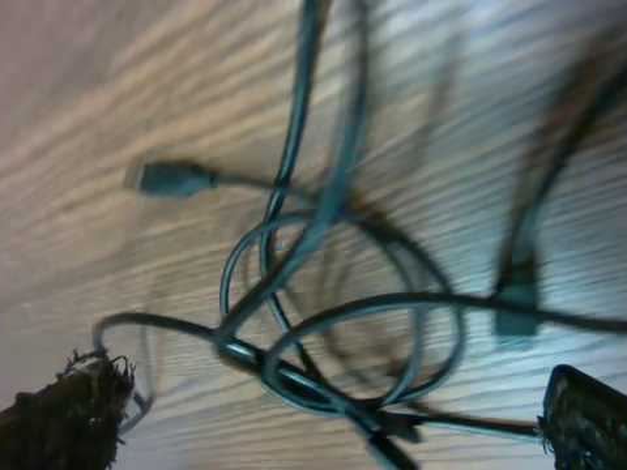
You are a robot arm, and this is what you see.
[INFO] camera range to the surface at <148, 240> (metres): 0.224
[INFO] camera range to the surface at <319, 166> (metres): 0.160
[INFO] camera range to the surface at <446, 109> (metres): 0.130
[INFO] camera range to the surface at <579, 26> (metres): 0.106
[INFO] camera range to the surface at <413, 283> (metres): 0.166
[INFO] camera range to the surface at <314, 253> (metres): 0.180
